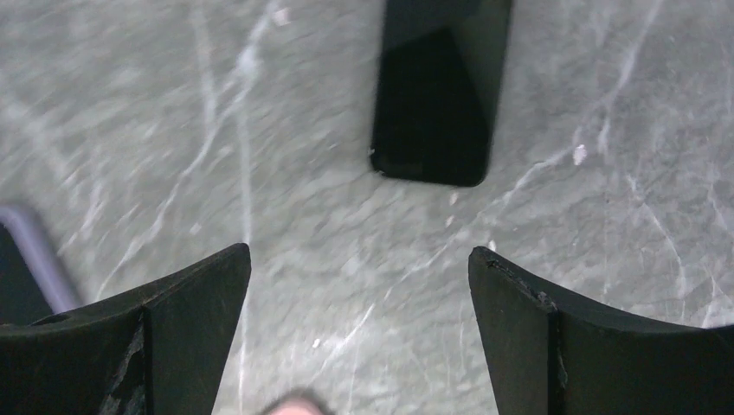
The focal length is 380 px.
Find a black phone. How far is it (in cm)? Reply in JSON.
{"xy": [439, 75], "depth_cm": 21.7}
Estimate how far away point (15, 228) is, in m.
0.234
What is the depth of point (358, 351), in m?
0.246
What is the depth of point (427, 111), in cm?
22.1
